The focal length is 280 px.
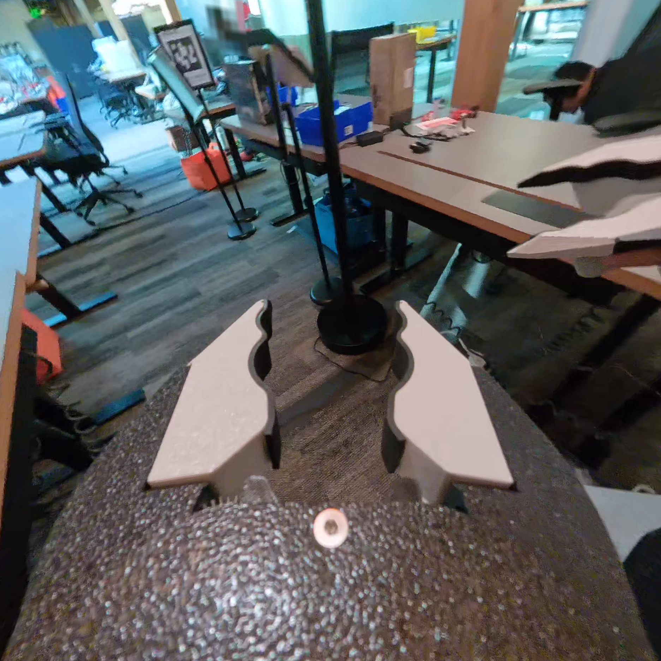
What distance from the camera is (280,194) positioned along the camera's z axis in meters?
2.85

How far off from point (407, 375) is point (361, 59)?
108.86 inches

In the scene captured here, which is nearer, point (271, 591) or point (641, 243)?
point (271, 591)

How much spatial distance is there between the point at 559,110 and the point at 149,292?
2587 mm

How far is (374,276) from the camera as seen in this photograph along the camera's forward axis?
1.82 metres

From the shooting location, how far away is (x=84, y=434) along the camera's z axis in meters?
1.35

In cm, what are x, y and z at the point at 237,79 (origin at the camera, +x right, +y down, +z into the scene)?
(-52.1, -141.4, 162.7)

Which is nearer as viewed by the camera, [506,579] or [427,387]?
[506,579]

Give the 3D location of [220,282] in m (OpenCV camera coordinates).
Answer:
(-0.768, -0.335, 2.014)

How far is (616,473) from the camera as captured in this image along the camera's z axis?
969 mm

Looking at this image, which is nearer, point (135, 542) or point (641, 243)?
point (135, 542)

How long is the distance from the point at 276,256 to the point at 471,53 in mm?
1521

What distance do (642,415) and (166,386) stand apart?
1.62m

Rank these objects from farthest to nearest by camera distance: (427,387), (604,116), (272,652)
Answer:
1. (604,116)
2. (427,387)
3. (272,652)

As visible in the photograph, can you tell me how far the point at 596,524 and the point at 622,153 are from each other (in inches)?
11.46

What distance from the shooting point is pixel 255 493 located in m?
0.06

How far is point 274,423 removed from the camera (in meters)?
0.07

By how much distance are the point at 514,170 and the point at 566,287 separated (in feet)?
1.45

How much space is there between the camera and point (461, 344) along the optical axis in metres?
1.33

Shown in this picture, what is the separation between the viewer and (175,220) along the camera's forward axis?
2.80 m

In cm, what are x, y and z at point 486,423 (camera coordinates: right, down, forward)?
(4.0, 2.4, 7.3)

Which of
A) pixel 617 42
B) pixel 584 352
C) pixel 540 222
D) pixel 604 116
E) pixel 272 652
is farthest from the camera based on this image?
pixel 617 42

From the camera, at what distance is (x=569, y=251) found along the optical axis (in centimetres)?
21.1
